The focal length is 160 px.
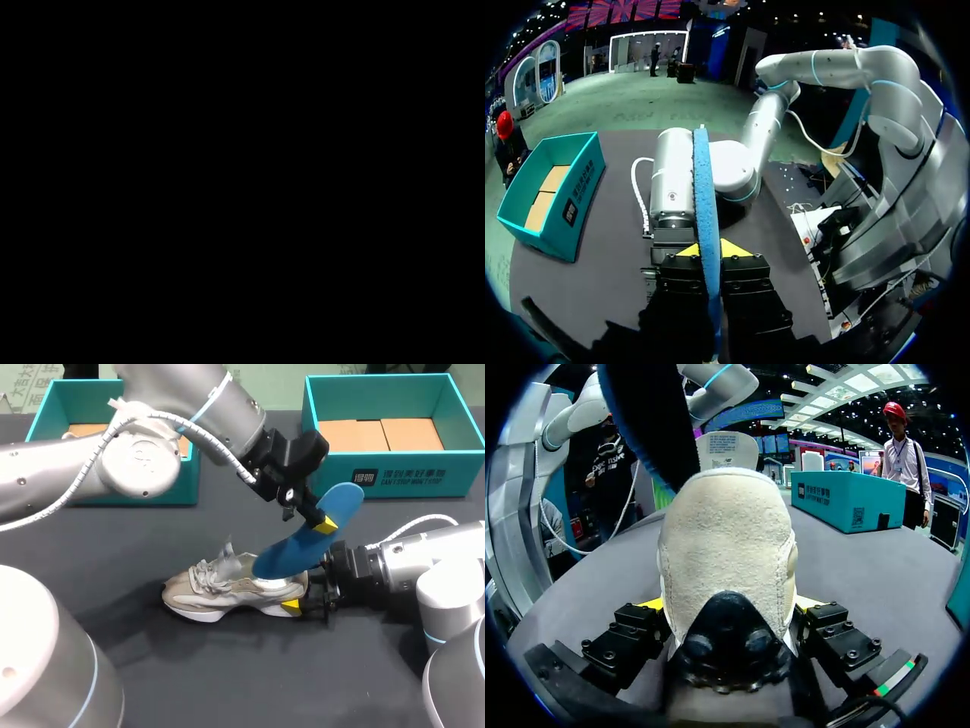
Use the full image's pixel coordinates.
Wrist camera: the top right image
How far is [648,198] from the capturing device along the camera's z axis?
16.83 inches

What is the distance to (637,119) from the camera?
232.3 cm

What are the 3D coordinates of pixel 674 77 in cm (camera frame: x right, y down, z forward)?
(-182.4, -394.2, 498.8)

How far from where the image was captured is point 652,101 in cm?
300.4

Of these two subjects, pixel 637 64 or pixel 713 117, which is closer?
pixel 713 117

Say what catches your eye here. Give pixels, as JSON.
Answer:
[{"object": "insole", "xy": [706, 226]}]

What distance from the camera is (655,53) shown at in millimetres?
3997

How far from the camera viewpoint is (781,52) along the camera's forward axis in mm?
4234

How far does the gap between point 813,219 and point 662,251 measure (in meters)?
0.828

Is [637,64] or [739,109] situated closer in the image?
[739,109]

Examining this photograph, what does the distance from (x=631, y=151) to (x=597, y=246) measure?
0.394 m

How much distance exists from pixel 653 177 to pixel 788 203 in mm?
1526

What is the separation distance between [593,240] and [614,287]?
0.135 metres

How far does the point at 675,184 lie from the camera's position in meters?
0.266

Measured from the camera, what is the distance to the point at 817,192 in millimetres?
1794

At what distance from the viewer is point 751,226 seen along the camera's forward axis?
430 mm

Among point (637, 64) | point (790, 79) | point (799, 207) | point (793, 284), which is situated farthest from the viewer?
point (637, 64)

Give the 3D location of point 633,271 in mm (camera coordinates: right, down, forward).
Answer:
(-198, 201, 275)
